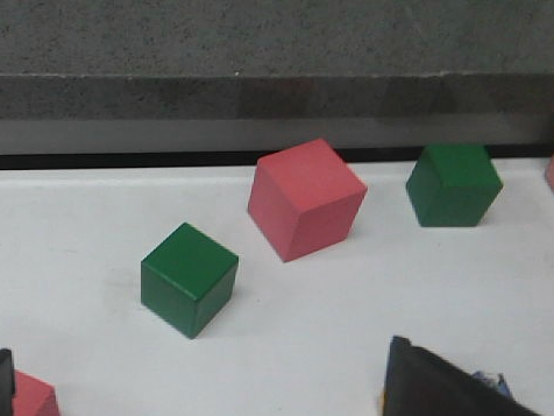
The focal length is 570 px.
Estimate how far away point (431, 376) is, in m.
0.098
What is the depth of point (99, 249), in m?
0.438
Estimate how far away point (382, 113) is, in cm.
46.9
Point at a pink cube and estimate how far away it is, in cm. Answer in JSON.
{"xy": [307, 195], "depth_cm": 40.9}
